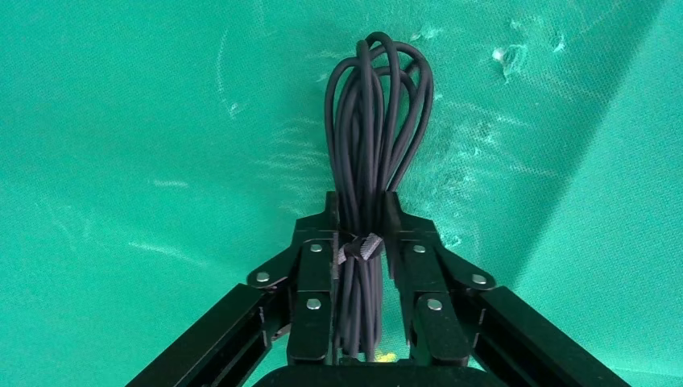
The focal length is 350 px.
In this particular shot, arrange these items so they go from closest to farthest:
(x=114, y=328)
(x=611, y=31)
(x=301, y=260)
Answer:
(x=301, y=260)
(x=611, y=31)
(x=114, y=328)

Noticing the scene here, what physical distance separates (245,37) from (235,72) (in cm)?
1.7

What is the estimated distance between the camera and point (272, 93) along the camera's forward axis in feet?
0.569

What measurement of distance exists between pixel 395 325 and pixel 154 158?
0.526 ft

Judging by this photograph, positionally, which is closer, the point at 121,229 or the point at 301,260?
the point at 301,260

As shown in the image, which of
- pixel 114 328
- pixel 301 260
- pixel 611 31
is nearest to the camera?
pixel 301 260

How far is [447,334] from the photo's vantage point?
85 millimetres

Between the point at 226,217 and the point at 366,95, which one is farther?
the point at 226,217

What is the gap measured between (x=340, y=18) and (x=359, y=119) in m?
0.052

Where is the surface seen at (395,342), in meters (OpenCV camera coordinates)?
(0.030, 0.083, 0.200)

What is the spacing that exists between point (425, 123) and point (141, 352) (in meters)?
0.217

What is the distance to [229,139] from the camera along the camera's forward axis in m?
0.180

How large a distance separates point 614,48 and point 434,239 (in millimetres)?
126

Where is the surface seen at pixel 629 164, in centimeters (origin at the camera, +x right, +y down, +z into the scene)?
(14.0, -1.6, 16.9)

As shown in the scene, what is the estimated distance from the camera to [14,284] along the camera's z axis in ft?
0.695

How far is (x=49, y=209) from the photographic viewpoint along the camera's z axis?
0.198 meters

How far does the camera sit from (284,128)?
0.177 metres

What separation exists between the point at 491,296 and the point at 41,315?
261mm

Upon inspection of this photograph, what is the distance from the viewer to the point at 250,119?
0.177 meters

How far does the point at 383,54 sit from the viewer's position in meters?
0.164

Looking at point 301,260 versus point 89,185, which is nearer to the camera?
point 301,260

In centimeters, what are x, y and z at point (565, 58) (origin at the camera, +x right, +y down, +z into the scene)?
(10.3, -6.4, 16.0)

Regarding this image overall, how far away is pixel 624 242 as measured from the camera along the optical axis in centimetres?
17.8
